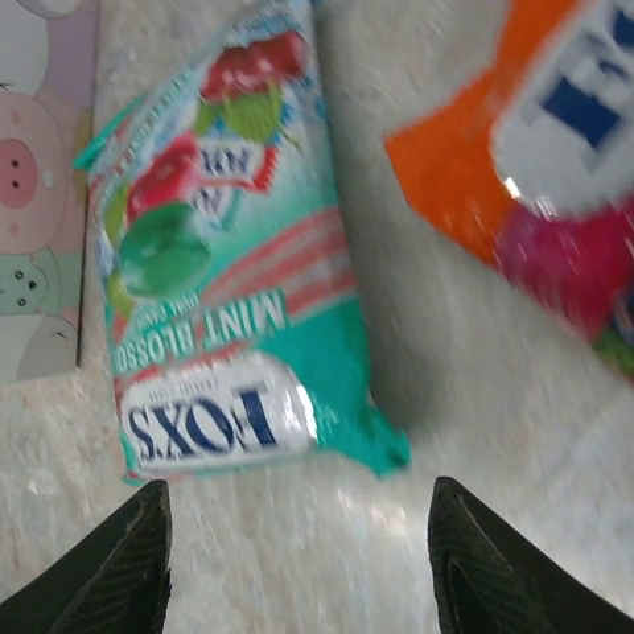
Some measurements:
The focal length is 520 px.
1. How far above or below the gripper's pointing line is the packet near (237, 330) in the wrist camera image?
0.4 cm up
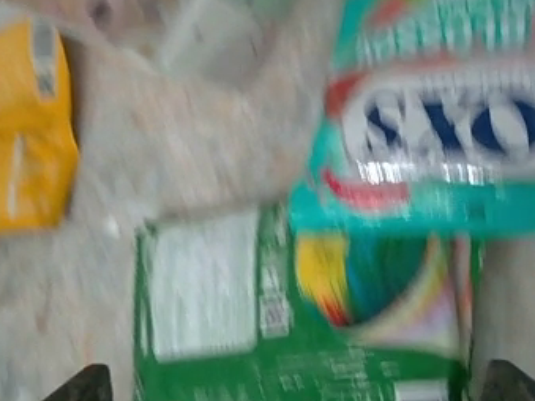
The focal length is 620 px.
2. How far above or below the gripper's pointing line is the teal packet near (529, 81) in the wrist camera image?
1.8 cm up
